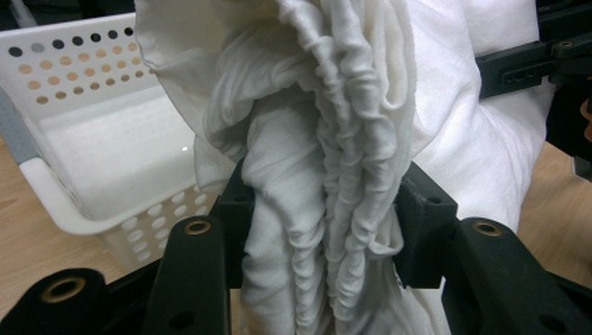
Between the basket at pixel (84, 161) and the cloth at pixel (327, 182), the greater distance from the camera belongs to the basket.
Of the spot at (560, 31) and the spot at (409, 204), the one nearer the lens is the spot at (409, 204).
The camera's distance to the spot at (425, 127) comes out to 4.4 inches.
